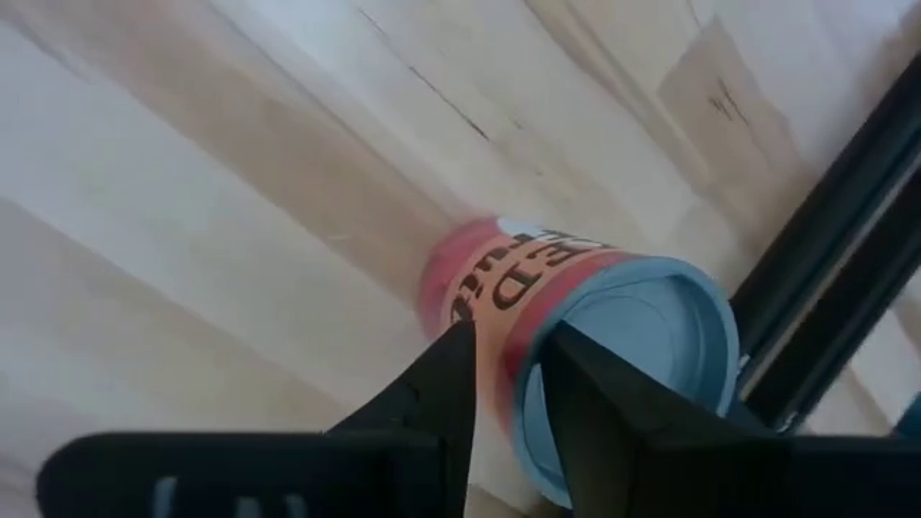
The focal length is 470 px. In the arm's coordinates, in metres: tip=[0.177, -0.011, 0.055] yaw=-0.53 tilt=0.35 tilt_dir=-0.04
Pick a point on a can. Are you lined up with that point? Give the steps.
Can: pixel (520, 278)
Where the gripper would land: (510, 341)
Error right in the image: about 0.006 m
Error up in the image: about 0.013 m
Image right, in the arm's axes = (cos(yaw), sin(yaw)) = (cos(-0.53), sin(-0.53)) = (0.863, -0.506)
Image up, in the arm's axes = (-sin(yaw), cos(yaw)) = (0.506, 0.863)
Move = error right * image right + error up * image up = 0.006 * (0.863, -0.506) + 0.013 * (0.506, 0.863) = (0.012, 0.008) m
New position = tip + move = (0.177, -0.011) + (0.012, 0.008) = (0.189, -0.003) m
Distance to move = sqrt(0.012^2 + 0.008^2) = 0.014 m
Lined up (within 0.02 m)? 0.014 < 0.02, so yes
